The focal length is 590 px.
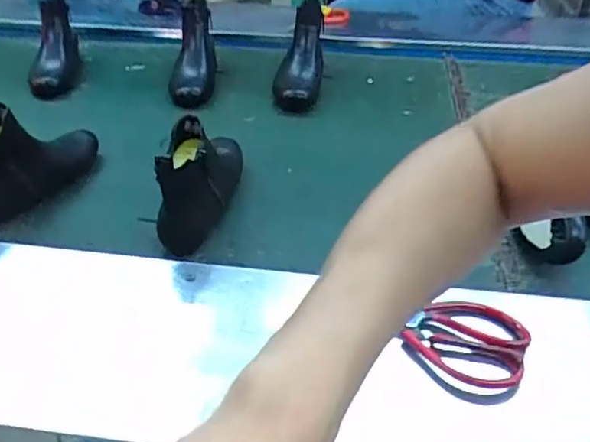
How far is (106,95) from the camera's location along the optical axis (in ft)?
3.567

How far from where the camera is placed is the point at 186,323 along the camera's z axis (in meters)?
0.613

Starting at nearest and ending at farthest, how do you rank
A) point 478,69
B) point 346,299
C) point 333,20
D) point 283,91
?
point 346,299
point 283,91
point 478,69
point 333,20

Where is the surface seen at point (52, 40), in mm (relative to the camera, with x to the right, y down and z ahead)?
(-458, -340, 1085)

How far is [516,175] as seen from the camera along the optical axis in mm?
315

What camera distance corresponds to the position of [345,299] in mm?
269

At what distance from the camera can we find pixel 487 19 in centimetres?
141.0

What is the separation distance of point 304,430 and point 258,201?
0.583 meters

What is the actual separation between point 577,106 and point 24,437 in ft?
1.600

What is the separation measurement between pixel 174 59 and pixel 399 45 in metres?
0.500

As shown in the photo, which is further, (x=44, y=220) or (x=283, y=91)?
(x=283, y=91)

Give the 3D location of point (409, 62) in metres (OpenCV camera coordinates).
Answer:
(0.231, -0.324, 1.215)

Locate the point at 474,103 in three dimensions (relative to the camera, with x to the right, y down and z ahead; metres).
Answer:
(0.330, -0.217, 1.111)

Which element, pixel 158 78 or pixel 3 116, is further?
pixel 158 78

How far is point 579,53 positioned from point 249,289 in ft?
3.386

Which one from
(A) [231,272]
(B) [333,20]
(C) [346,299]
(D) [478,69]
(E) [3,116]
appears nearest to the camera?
(C) [346,299]

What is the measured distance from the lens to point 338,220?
0.933m

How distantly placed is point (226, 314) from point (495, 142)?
370 mm

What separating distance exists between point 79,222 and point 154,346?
0.262 m

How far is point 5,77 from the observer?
1.076m

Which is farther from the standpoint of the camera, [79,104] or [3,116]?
[79,104]

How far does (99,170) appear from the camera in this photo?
877mm

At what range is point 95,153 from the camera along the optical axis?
0.889 meters
